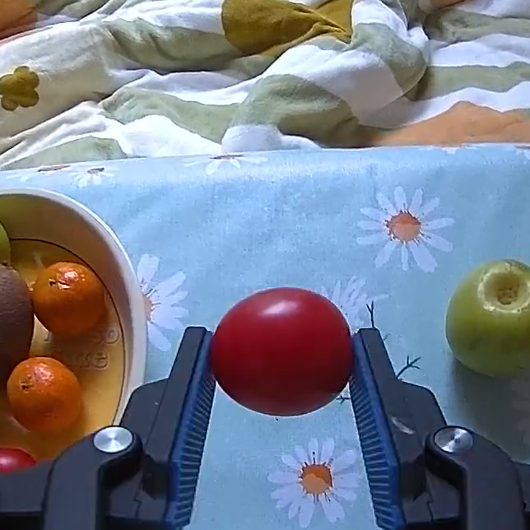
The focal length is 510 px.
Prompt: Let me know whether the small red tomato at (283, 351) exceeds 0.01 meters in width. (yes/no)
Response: yes

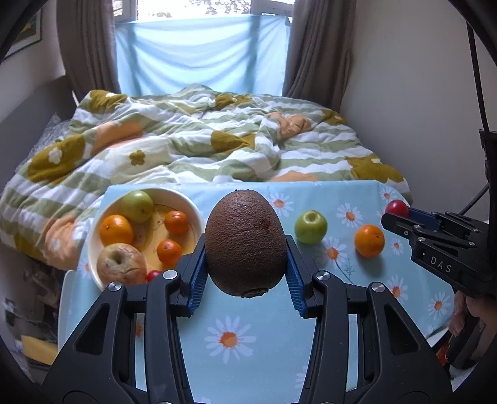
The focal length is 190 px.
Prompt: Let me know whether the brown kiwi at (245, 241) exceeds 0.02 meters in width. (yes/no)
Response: yes

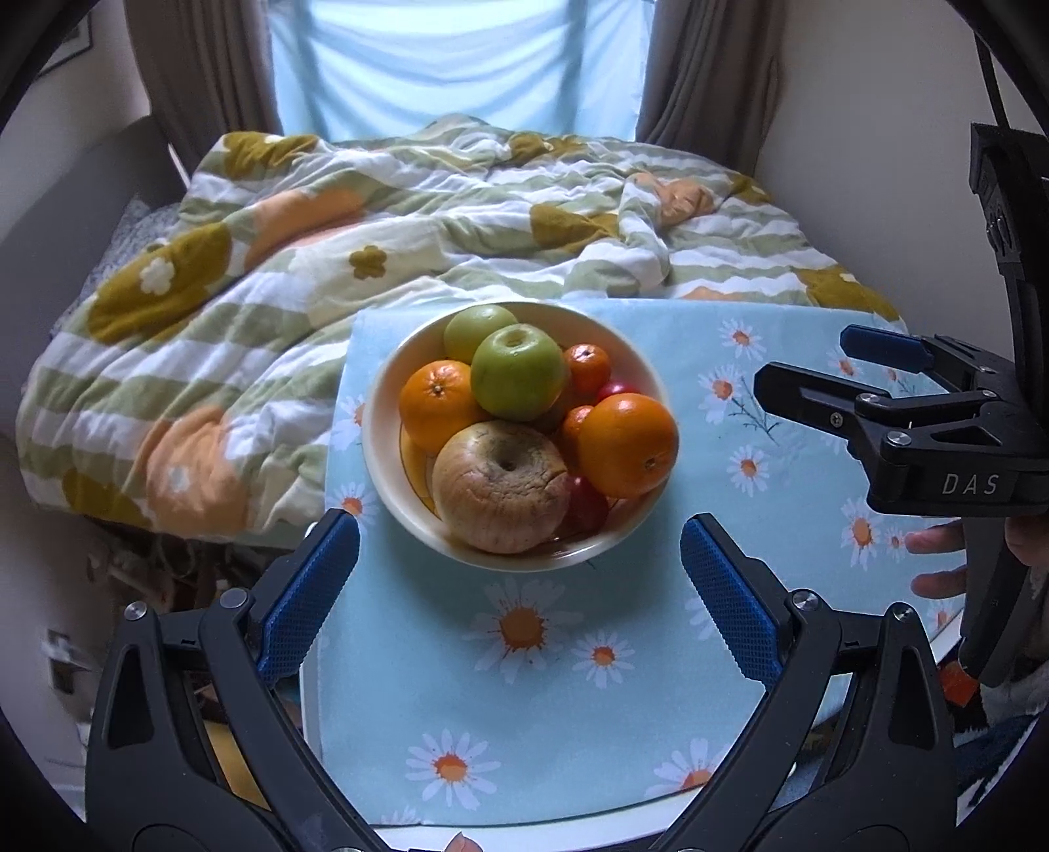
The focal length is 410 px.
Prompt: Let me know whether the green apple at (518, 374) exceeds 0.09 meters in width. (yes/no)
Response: no

